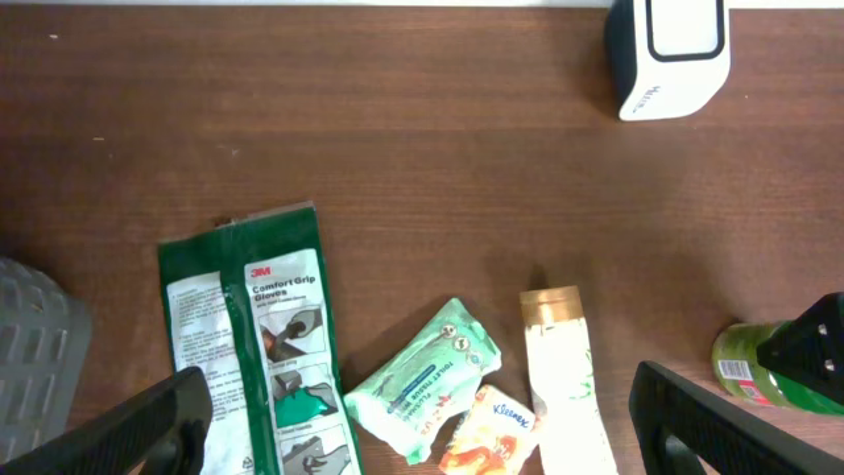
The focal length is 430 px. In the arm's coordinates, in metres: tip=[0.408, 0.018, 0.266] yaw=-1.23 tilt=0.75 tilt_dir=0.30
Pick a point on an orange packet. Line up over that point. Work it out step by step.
Orange packet: at (496, 434)
Spot straight below the gripper: (407, 372)
Gap right in the image ≈ 0.069 m
Gap up in the image ≈ -0.045 m
Image right, in the arm's axes = (cos(yaw), sin(yaw)) = (cos(-1.23), sin(-1.23)) = (0.334, -0.942)
Image up, in the arm's axes = (-sin(yaw), cos(yaw)) = (0.942, 0.334)
Move = gap right × image right + gap up × image up = 0.069 × (0.334, -0.942) + (-0.045) × (0.942, 0.334) = (-0.019, -0.080) m
Goal = tip + move = (0.408, 0.018) + (-0.019, -0.080) = (0.389, -0.062) m
Distance to move = √((-0.019)² + (-0.080)²) = 0.082 m
Lined up already (within 0.02 m)? 0.082 ≥ 0.02, so no
